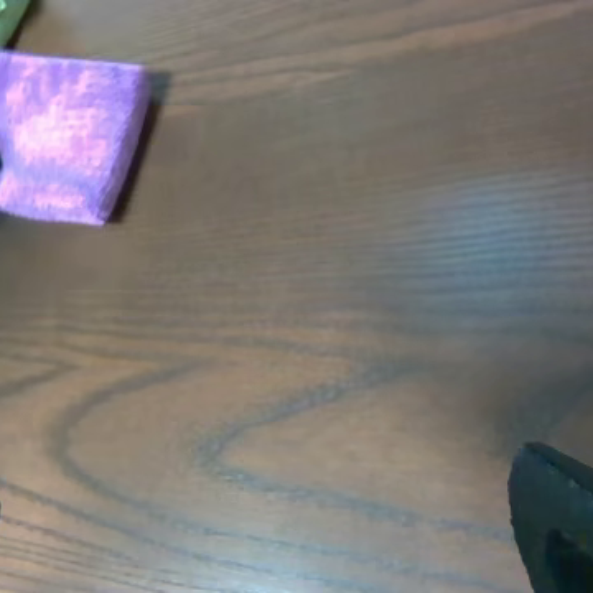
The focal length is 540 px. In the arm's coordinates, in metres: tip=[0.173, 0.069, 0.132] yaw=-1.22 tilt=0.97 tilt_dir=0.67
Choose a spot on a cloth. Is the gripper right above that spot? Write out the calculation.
Cloth: pixel (51, 109)
Going straight down, the gripper lands at: (390, 531)
Offset right in the picture ≈ -0.185 m
Offset up in the picture ≈ 0.262 m
Picture right, in the arm's axes = (cos(yaw), sin(yaw)) = (cos(-1.22), sin(-1.22)) = (0.344, -0.939)
Picture up, in the arm's axes = (-sin(yaw), cos(yaw)) = (0.939, 0.344)
Move = offset right * picture right + offset up * picture up = -0.185 * (0.344, -0.939) + 0.262 * (0.939, 0.344) = (0.182, 0.264) m
New position = tip + move = (0.173, 0.069) + (0.182, 0.264) = (0.355, 0.333) m
Length of the move = sqrt(0.182^2 + 0.264^2) = 0.321 m
Lined up (within 0.02 m)? 0.321 >= 0.02, so no
